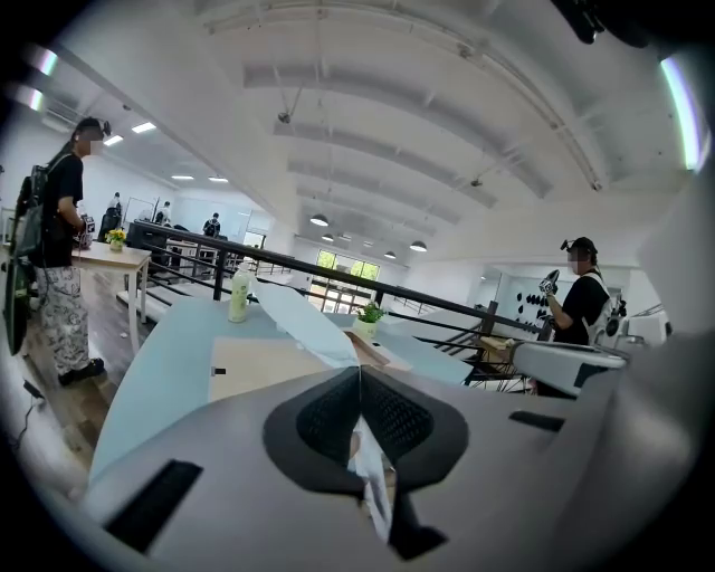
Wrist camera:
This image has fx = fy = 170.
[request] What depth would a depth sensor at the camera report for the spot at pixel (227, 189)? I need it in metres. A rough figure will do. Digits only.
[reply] 3.9
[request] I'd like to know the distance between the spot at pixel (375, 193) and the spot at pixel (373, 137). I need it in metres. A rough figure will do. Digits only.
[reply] 1.8
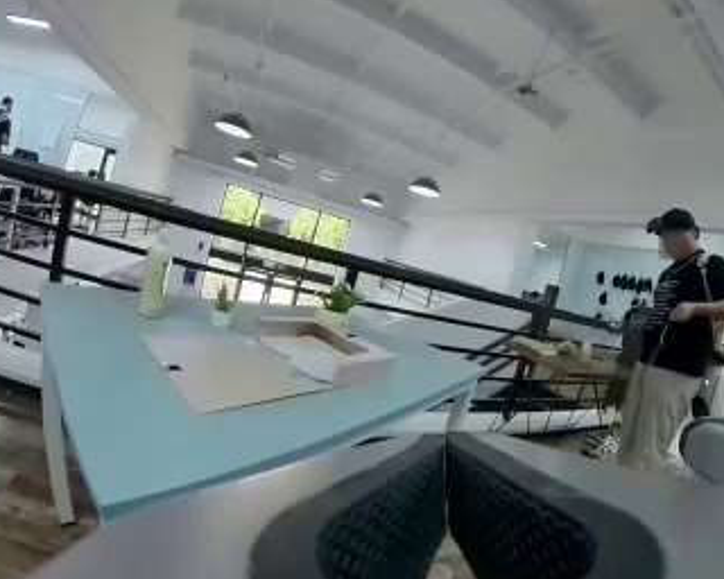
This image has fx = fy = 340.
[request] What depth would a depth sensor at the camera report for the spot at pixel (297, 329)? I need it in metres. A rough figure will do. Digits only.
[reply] 1.0
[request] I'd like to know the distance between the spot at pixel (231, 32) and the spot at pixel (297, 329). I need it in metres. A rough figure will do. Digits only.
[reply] 5.1
